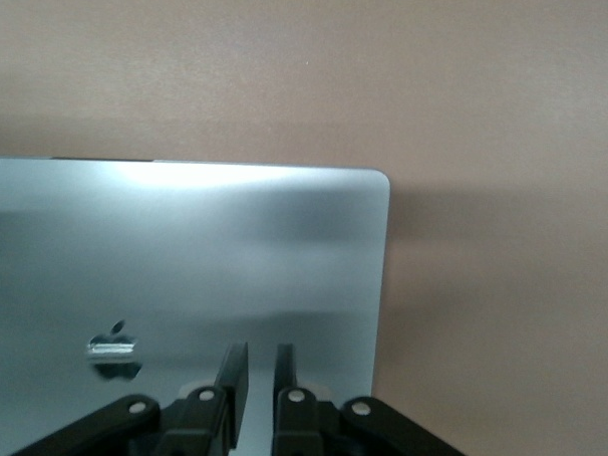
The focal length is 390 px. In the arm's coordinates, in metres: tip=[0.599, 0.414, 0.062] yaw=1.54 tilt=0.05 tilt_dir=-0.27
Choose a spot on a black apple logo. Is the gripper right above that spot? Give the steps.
Black apple logo: at (109, 352)
Spot straight below the gripper: (270, 313)
Gap right in the image ≈ -0.095 m
Gap up in the image ≈ -0.024 m
Image right, in the arm's axes = (cos(yaw), sin(yaw)) = (cos(1.54), sin(1.54)) = (0.031, 1.000)
Image up, in the arm's axes = (-sin(yaw), cos(yaw)) = (-1.000, 0.031)
Move = gap right × image right + gap up × image up = -0.095 × (0.031, 1.000) + (-0.024) × (-1.000, 0.031) = (0.021, -0.096) m
New position = tip + move = (0.599, 0.414) + (0.021, -0.096) = (0.620, 0.318) m
Distance to move = √(0.021² + (-0.096)²) = 0.098 m
Lined up (within 0.02 m)? 0.098 ≥ 0.02, so no
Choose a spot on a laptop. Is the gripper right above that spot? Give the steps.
Laptop: at (116, 273)
Spot straight below the gripper: (270, 313)
Gap right in the image ≈ -0.086 m
Gap up in the image ≈ 0.024 m
Image right, in the arm's axes = (cos(yaw), sin(yaw)) = (cos(1.54), sin(1.54)) = (0.031, 1.000)
Image up, in the arm's axes = (-sin(yaw), cos(yaw)) = (-1.000, 0.031)
Move = gap right × image right + gap up × image up = -0.086 × (0.031, 1.000) + 0.024 × (-1.000, 0.031) = (-0.027, -0.085) m
New position = tip + move = (0.599, 0.414) + (-0.027, -0.085) = (0.572, 0.329) m
Distance to move = √((-0.027)² + (-0.085)²) = 0.089 m
Lined up (within 0.02 m)? 0.089 ≥ 0.02, so no
